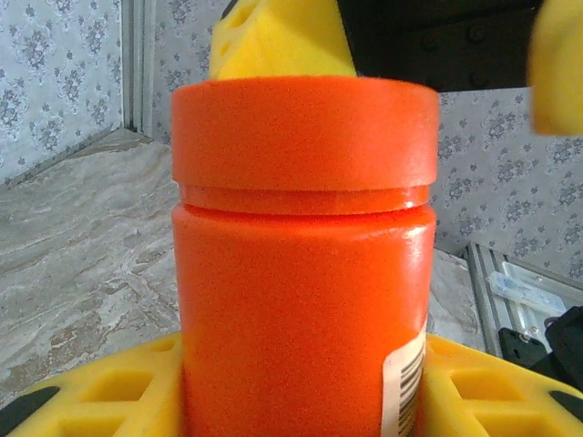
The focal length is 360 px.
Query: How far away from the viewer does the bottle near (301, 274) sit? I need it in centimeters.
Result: 5.0 cm
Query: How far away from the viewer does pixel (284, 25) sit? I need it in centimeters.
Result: 10.3 cm
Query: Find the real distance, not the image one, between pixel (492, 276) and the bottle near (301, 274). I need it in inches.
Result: 26.3 in
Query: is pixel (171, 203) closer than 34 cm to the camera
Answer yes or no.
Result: no
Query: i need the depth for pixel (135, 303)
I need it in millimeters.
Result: 413 mm
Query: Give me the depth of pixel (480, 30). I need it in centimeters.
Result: 11.3 cm
